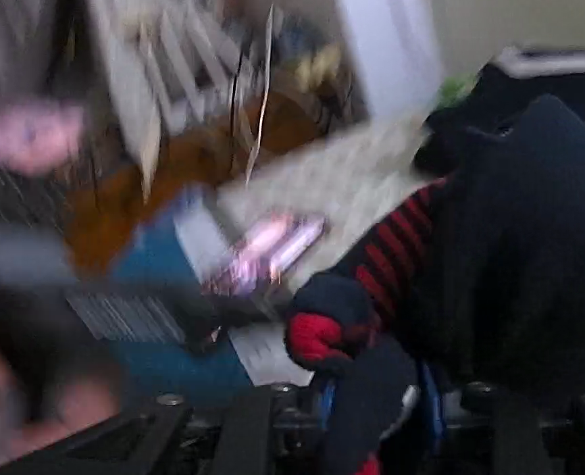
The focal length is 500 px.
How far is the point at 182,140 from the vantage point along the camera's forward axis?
74.4 cm

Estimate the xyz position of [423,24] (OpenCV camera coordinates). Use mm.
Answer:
(181, -318, 679)

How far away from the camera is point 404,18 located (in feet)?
2.199

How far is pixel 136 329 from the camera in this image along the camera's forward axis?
0.195 metres

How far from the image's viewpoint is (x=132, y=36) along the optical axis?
67.8cm

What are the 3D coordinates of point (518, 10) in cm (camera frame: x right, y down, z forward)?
(25.6, -27.7, 51.3)

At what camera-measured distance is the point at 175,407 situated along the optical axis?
0.087 meters

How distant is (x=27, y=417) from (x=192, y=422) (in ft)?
0.579

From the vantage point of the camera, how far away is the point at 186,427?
84 millimetres

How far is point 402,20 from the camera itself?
670 millimetres

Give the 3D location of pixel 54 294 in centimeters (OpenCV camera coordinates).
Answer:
(-9.5, 2.1, 18.2)

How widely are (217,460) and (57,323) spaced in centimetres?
14.3

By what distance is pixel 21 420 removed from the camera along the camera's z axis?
210mm

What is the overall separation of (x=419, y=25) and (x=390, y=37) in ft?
0.170

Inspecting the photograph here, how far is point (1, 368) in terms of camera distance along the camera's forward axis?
0.681 ft
